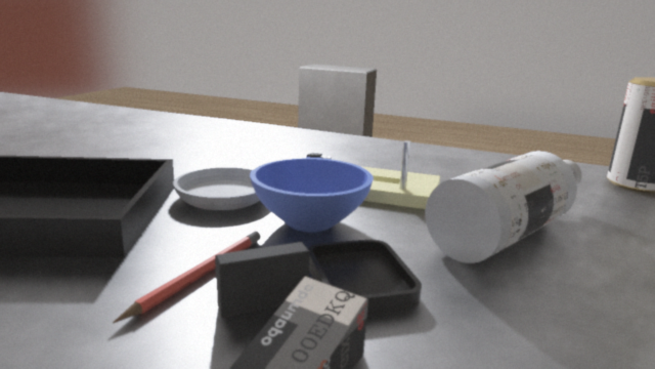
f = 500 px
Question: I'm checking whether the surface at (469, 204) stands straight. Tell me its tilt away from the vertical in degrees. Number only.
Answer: 0

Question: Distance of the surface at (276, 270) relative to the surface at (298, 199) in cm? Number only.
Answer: 8.7

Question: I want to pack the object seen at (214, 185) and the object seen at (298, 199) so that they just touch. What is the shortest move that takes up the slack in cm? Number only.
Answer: 1.5

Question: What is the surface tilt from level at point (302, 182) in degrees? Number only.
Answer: 54

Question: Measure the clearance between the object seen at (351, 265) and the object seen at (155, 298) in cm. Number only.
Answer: 4.9

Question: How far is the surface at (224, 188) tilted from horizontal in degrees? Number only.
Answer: 0

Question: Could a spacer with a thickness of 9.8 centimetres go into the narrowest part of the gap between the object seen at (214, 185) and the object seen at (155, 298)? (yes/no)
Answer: no

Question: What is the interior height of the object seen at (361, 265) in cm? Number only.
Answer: 0.8

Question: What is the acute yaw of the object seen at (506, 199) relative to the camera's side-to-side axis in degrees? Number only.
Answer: 43

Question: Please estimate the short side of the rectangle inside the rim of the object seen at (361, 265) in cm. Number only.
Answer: 5.7

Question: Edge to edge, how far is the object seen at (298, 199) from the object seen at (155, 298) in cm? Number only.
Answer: 2.0

